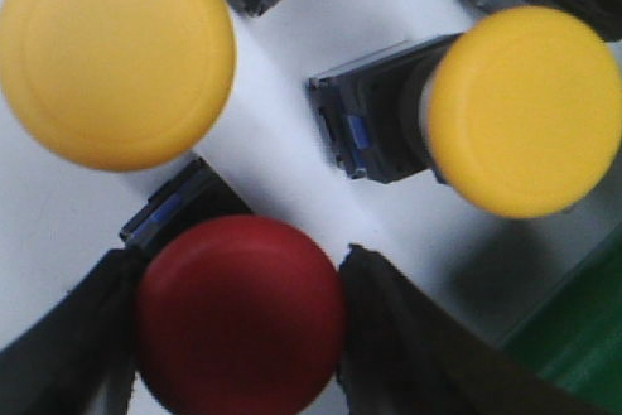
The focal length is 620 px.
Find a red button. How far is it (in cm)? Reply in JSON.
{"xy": [242, 298], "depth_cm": 10.7}
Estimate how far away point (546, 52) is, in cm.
11.1
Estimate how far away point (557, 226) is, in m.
0.20
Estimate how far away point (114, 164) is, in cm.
10.1
